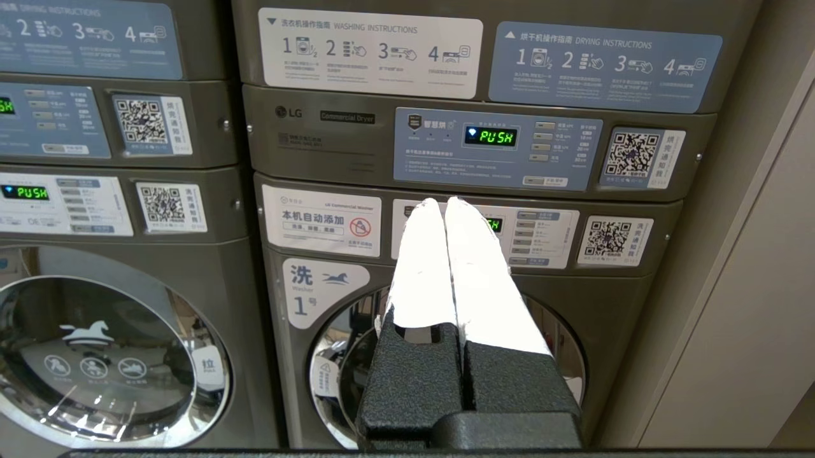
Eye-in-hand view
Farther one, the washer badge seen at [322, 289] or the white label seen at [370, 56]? washer badge
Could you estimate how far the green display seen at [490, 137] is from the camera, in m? 0.568
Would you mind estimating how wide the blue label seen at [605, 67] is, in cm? 9.6
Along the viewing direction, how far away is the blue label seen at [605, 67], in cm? 52.4
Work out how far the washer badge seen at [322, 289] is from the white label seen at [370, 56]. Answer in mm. 383
